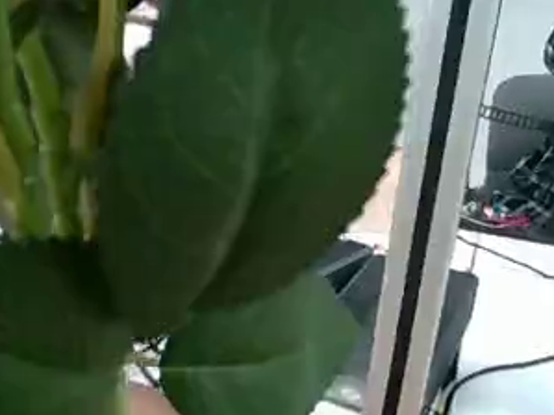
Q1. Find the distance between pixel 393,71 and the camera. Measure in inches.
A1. 3 in

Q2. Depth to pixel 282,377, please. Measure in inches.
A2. 4 in

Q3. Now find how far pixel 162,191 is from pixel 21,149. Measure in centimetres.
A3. 2 cm

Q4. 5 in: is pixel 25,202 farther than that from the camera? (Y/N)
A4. N

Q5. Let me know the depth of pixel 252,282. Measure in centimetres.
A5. 9 cm

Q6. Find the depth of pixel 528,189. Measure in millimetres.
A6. 1678 mm

